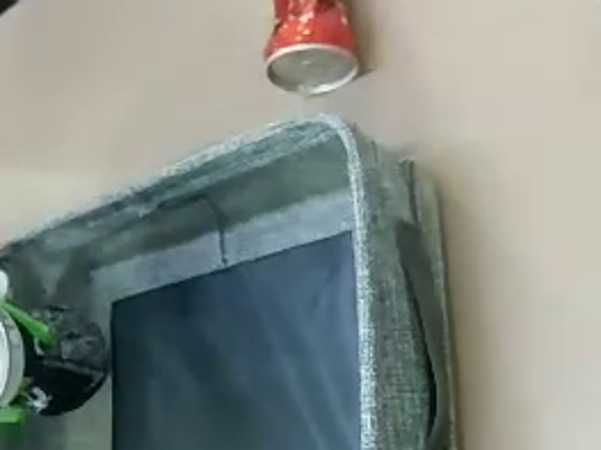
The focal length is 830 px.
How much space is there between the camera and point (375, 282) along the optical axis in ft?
1.12

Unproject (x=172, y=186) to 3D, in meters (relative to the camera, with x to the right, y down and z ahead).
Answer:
(-0.068, -0.021, 0.441)

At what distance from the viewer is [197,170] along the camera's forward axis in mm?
423

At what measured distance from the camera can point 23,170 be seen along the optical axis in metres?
0.68

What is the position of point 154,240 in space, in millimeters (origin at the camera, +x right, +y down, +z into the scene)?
(-91, 10, 511)

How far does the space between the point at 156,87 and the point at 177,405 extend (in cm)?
23.7

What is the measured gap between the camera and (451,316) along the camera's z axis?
0.40m

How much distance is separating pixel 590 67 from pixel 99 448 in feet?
1.24

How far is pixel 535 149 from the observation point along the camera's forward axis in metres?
0.40

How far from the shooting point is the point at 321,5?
1.494 ft

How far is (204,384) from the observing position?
18.85 inches

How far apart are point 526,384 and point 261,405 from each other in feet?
0.50

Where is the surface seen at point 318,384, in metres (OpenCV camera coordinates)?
(0.011, 0.083, 0.429)

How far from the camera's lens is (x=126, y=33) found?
0.64 metres

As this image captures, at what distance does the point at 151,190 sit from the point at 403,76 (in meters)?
0.15

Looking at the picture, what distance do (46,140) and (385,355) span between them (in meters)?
0.43

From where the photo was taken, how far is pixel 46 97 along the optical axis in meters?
0.69
